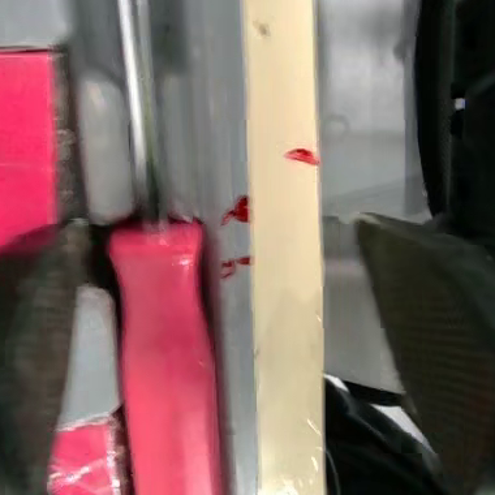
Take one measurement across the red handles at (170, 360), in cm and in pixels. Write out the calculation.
Physical span ≈ 2.0 cm
Endpoints: (123, 365), (215, 356)
Span in pixels = sqrt((215 - 123)^2 + (365 - 356)^2) = 92 px
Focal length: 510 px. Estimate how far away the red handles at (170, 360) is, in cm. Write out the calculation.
Depth = focal length * physical span / span in pixels = 510 * 2.0 / 92 = 11.1 cm
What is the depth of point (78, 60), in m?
0.096
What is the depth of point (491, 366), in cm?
6.4
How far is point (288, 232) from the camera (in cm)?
13.5
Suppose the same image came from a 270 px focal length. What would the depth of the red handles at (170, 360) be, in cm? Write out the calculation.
Depth = focal length * physical span / span in pixels = 270 * 2.0 / 92 = 5.9 cm
